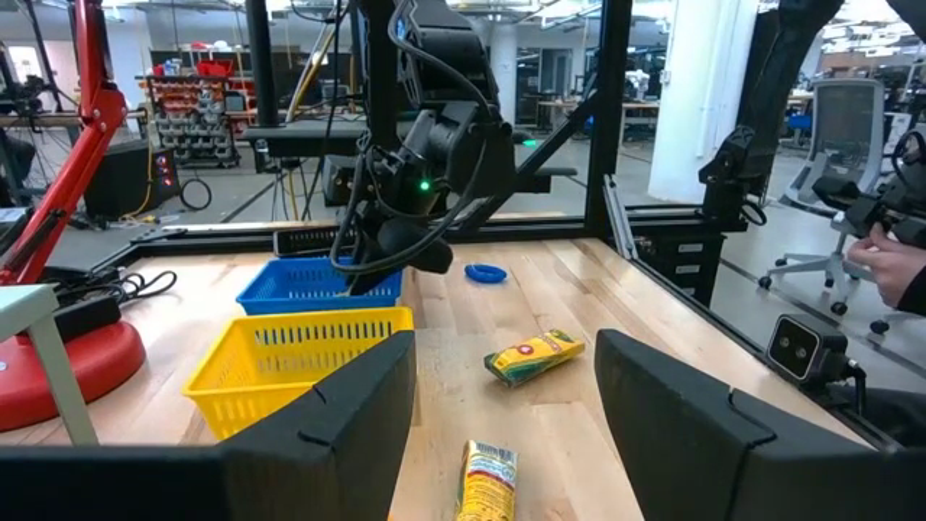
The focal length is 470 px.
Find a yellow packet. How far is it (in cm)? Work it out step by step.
Location: (489, 462)
Edge pixels: (461, 480), (514, 484)
Apparent size = √((514 − 461)² + (484 − 480)²) = 53 px
Real size ≈ 3.2 cm
Distance from the camera = focal length × real size ÷ apparent size = 470 × 3.2 ÷ 53 = 28.4 cm
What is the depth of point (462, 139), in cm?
36.6
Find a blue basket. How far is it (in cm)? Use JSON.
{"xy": [297, 284], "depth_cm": 53.1}
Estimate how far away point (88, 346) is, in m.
0.408
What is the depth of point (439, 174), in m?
0.436
